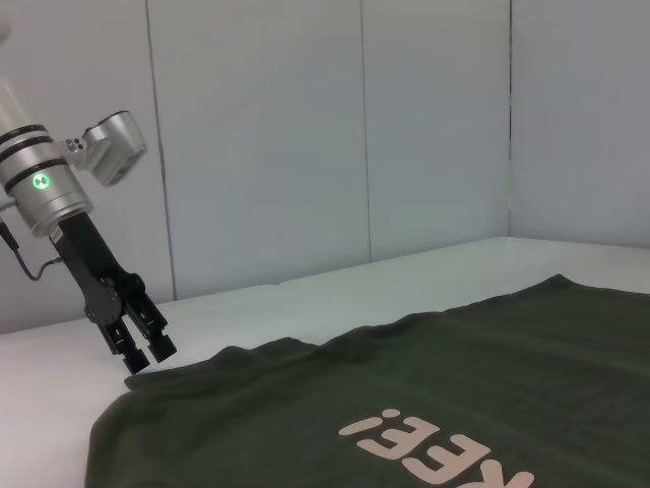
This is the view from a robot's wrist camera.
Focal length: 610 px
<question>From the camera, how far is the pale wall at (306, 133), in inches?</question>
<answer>41.1in</answer>
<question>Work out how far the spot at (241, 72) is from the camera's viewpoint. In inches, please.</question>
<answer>38.0in</answer>
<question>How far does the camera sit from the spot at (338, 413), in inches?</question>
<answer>18.5in</answer>
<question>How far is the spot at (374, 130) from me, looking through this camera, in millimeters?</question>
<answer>1131mm</answer>
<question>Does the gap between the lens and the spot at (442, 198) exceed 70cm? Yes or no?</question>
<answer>Yes</answer>
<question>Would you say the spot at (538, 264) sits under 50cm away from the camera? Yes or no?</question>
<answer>No</answer>
